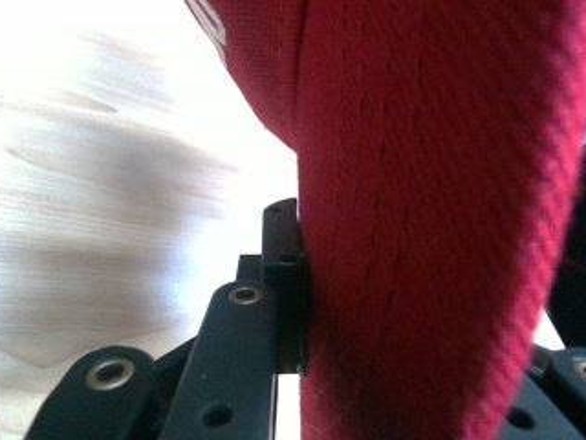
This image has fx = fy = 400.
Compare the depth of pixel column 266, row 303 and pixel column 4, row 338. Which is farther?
pixel column 4, row 338
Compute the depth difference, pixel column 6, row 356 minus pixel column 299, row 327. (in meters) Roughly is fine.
0.06
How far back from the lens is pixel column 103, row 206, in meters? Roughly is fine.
0.21
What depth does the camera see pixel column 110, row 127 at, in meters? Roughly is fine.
0.24
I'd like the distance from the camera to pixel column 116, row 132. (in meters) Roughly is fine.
0.24
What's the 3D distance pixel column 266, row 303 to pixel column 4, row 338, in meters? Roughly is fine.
0.14
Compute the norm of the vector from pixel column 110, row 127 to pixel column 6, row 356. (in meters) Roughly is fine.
0.14
